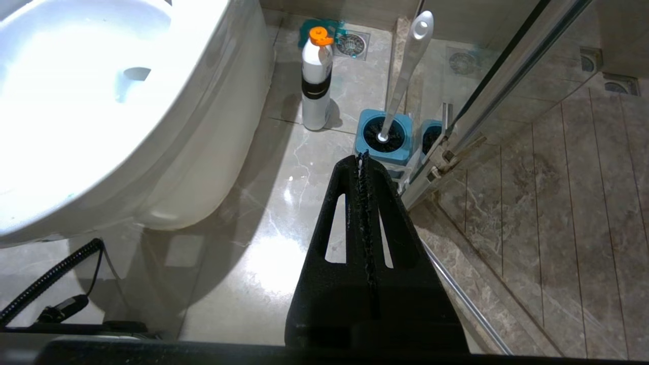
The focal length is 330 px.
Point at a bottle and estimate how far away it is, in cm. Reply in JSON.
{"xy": [316, 52], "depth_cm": 60.0}
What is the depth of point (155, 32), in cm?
52.6
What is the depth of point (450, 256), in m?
0.646
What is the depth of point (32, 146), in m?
0.451
